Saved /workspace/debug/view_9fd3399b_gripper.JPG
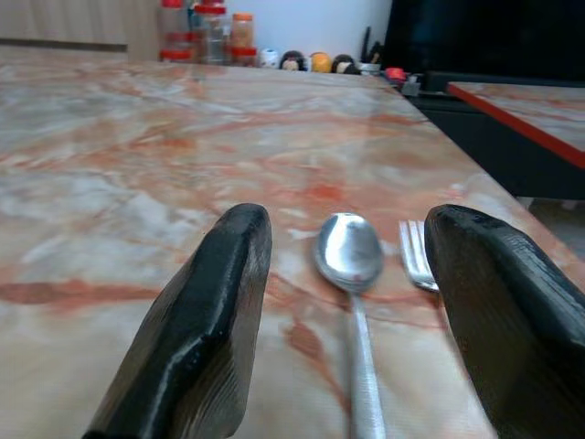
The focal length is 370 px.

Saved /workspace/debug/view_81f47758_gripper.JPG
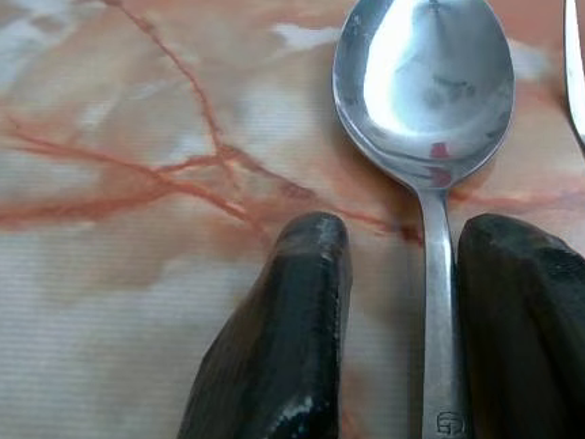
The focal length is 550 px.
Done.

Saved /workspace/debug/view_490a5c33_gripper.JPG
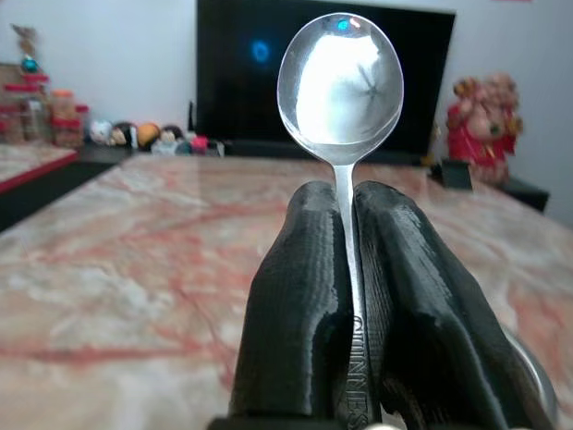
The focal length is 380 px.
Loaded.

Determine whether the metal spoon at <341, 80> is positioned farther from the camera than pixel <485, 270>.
no
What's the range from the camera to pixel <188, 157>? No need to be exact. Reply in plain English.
The camera is 968 mm from pixel <188, 157>.
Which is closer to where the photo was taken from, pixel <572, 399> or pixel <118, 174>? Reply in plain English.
Pixel <572, 399> sits closer.
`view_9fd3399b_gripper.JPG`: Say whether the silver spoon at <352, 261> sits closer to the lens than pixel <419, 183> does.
yes
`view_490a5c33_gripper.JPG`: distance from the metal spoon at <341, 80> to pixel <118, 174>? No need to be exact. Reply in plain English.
They're about 773 mm apart.
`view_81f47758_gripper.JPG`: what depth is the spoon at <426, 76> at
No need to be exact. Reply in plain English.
I'd estimate 138 mm.
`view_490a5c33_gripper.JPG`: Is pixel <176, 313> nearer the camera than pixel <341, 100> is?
no
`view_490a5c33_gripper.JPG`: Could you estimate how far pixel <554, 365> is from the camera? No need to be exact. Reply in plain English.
The camera is 323 mm from pixel <554, 365>.
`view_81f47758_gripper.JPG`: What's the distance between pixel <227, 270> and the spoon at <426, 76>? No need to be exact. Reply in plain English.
About 72 mm.
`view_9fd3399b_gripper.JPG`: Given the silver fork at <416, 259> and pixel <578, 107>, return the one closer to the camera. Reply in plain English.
The silver fork at <416, 259>, I think.
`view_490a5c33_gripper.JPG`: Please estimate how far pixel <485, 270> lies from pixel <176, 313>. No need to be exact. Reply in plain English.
It's about 382 mm.
